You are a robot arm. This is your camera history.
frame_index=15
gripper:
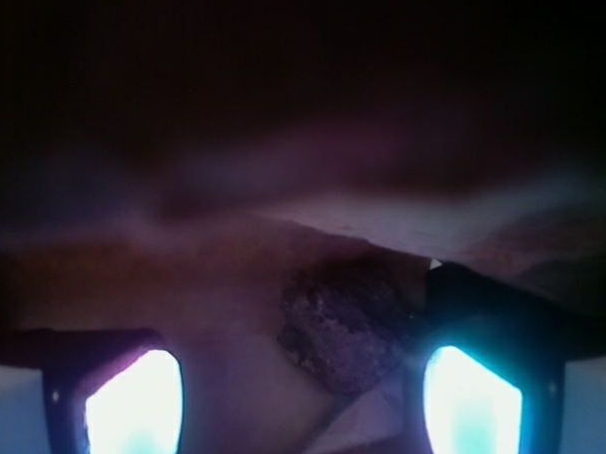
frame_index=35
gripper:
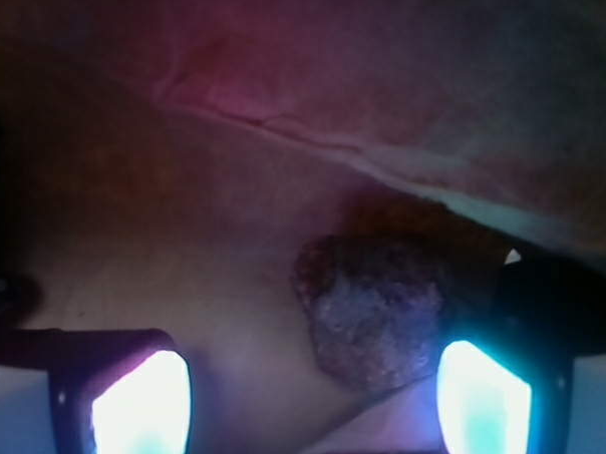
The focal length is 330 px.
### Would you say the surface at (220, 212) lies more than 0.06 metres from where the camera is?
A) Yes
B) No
A

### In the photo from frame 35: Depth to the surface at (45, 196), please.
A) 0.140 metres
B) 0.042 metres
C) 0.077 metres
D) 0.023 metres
C

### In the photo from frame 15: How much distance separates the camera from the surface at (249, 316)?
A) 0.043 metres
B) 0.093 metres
B

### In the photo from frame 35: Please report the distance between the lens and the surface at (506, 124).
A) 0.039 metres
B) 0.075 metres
B

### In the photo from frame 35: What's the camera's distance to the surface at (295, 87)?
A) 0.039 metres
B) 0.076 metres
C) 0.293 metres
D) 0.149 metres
B

